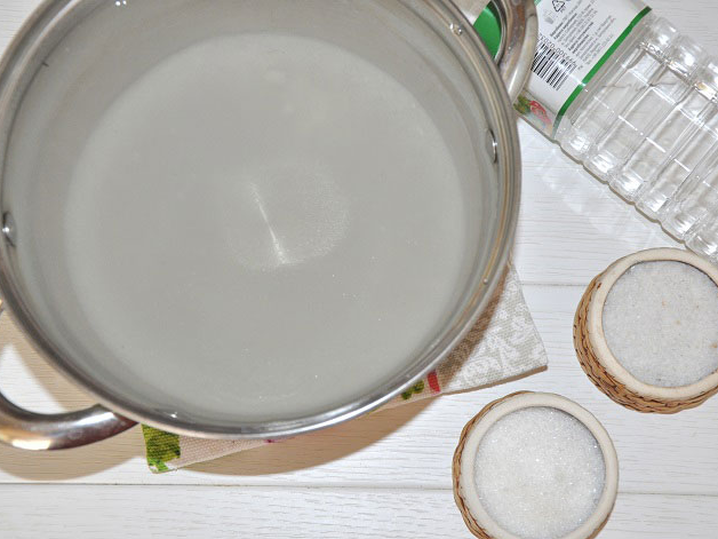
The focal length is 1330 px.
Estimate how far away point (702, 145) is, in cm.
74.8
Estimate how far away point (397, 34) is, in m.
0.640
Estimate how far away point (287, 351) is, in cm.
62.8
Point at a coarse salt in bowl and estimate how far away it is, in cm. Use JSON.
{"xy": [660, 331], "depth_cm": 67.2}
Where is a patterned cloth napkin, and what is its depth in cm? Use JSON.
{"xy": [457, 374], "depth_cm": 67.8}
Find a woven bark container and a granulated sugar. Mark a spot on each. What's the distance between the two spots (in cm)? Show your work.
Woven bark container: pixel (622, 377), depth ≈ 65.5 cm
Granulated sugar: pixel (539, 473), depth ≈ 66.3 cm
Difference across the image ≈ 6.3 cm
Depth difference = 66.3 − 65.5 = 0.8 cm
Straight-line distance = √(difference across the image² + depth difference²) = √(6.3² + 0.8²) = 6.4 cm
